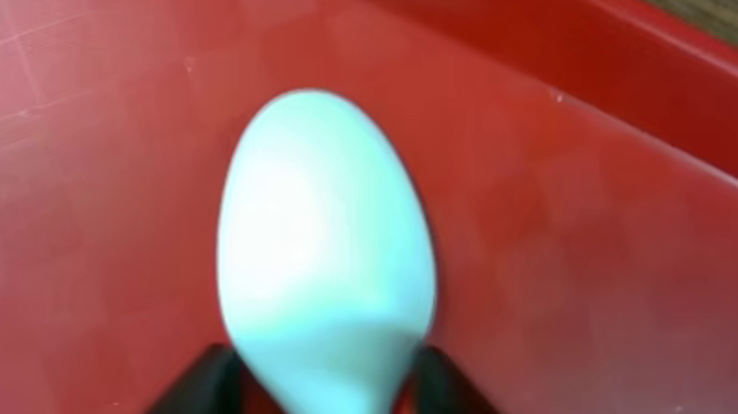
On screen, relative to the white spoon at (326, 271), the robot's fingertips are lower.
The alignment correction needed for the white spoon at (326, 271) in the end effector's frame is 0.1 centimetres to the right and 1.6 centimetres up.
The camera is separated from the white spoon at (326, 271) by 9.2 centimetres.
